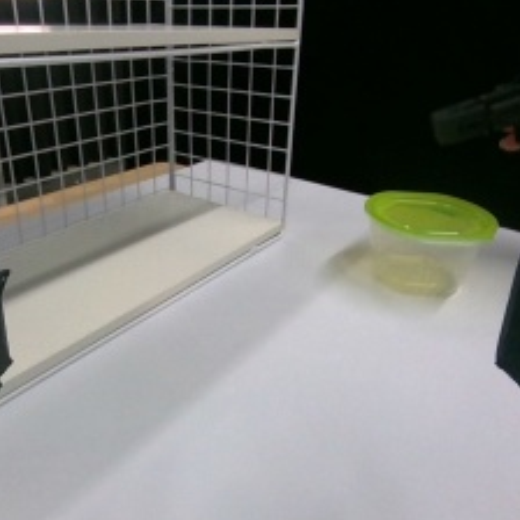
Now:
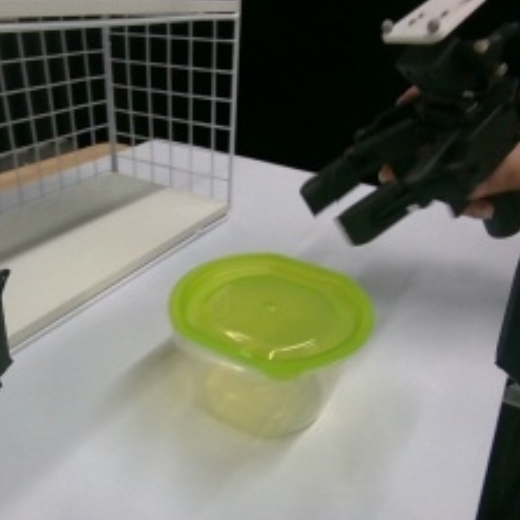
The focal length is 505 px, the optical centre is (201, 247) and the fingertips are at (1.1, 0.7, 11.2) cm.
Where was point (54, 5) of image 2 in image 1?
[125, 37]
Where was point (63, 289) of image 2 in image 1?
[115, 304]
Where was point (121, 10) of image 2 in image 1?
[186, 40]
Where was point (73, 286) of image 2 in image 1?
[125, 302]
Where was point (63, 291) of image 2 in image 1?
[115, 306]
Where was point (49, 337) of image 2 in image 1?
[101, 351]
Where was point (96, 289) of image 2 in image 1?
[149, 304]
